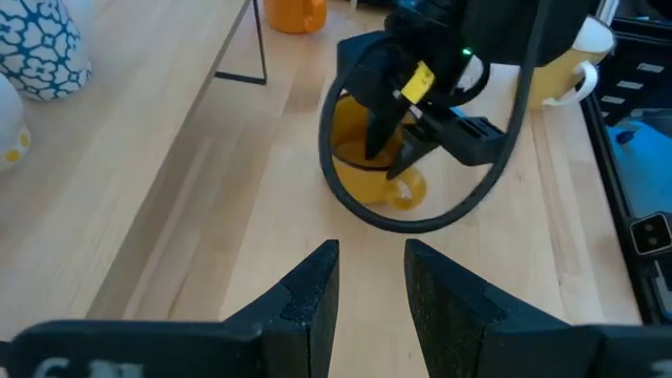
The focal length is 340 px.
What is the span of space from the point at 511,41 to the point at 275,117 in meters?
0.35

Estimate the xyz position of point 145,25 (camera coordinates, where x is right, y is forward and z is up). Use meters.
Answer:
(-0.196, 0.340, 0.169)

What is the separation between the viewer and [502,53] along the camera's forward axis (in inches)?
8.17

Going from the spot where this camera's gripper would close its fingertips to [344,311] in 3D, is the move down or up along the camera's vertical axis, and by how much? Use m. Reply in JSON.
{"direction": "down", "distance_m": 0.107}

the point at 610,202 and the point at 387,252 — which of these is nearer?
the point at 387,252

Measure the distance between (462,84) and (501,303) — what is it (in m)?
0.25

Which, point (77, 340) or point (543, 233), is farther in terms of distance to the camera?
point (543, 233)

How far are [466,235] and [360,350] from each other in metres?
0.19

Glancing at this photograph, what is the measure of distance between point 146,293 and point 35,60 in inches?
9.01

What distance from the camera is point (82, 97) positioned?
287mm

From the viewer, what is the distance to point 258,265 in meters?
0.38

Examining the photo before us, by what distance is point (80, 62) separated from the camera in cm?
28.3

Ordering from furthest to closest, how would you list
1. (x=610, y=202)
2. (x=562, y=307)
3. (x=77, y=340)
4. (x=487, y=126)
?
(x=610, y=202) > (x=562, y=307) > (x=487, y=126) > (x=77, y=340)

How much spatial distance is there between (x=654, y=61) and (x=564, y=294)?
0.57 meters

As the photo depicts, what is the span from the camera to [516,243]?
1.377ft

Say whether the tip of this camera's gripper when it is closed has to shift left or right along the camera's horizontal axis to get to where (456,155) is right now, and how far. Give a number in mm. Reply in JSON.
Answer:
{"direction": "right", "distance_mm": 77}

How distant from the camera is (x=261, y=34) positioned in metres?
0.57

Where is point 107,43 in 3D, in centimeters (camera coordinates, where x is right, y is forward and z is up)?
(-22.2, 32.2, 14.3)

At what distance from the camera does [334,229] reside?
40.7 centimetres

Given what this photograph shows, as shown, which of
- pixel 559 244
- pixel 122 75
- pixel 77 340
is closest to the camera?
pixel 77 340

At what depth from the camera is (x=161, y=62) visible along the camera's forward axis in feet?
1.04

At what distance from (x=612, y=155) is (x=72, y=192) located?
25.76 inches

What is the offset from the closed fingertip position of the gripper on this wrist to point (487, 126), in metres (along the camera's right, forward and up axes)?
(0.101, 0.142, 0.068)

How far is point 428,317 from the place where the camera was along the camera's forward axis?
0.08 meters

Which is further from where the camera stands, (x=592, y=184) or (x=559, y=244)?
(x=592, y=184)

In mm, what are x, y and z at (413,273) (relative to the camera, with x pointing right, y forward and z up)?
(21, 95, -23)

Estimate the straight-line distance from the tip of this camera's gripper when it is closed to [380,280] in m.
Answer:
0.28
